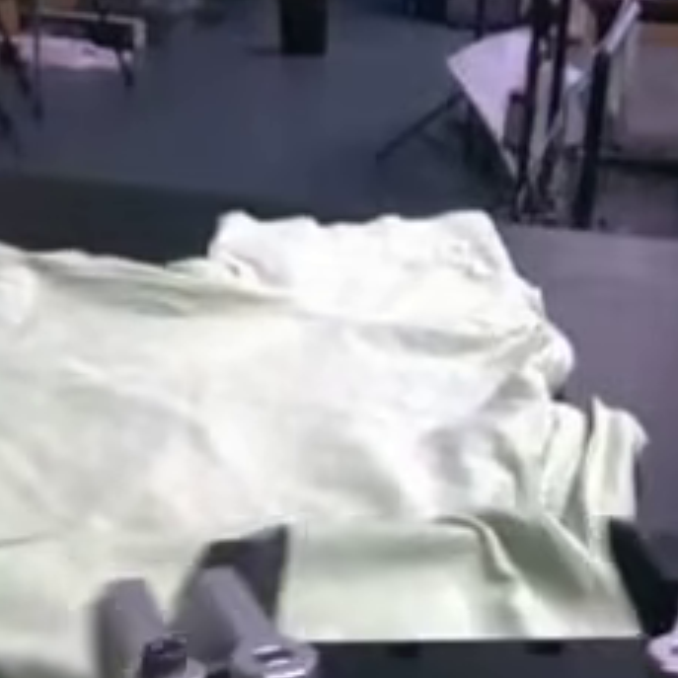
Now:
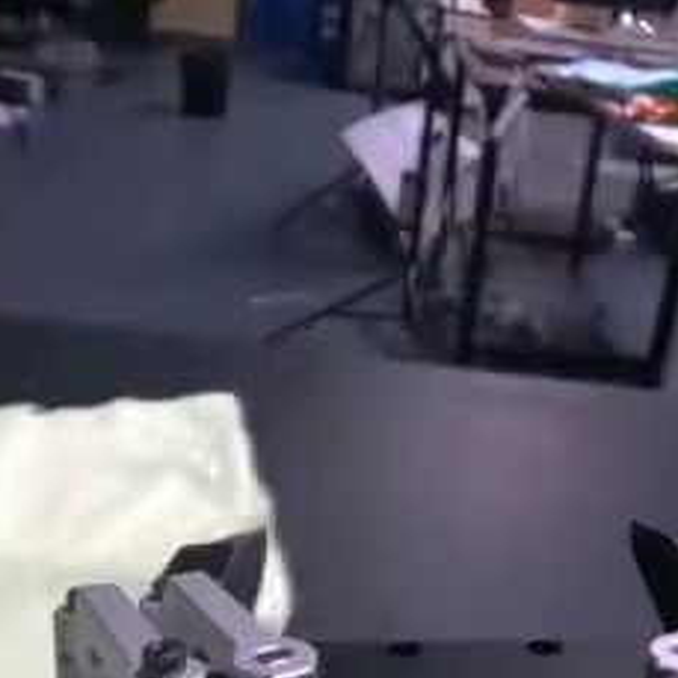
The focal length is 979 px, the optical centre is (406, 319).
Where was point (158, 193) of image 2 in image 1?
[263, 130]
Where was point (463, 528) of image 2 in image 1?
[627, 369]
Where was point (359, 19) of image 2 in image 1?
out of view
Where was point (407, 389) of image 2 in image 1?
[554, 250]
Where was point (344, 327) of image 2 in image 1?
hidden
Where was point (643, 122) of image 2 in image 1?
out of view
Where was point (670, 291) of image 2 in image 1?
out of view
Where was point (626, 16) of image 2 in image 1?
out of view
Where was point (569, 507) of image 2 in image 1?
out of view
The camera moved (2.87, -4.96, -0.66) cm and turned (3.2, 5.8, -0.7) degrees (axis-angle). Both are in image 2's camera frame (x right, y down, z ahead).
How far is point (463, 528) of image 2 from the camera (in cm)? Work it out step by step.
In image 1: (627, 369)
Lens distortion: small
Without the rotation = (627, 369) rotated by (-3.2, -5.8, 0.7) degrees = (525, 425)
Shift in y = 425 - 528 = -103 px
Pixels from centre = 425 - 319 = 106 px
Depth = (focal length * move down - pixels from centre * move ahead) / shift = (979 * (-4.96) - 106 * (-0.66)) / (-103) = (-4855.84 - (-69.96)) / (-103) = -4785.88 / (-103) = 46.5 cm
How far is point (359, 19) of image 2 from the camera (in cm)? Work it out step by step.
In image 1: out of view, so can't triangulate
Depth by eye: about 645.4 cm
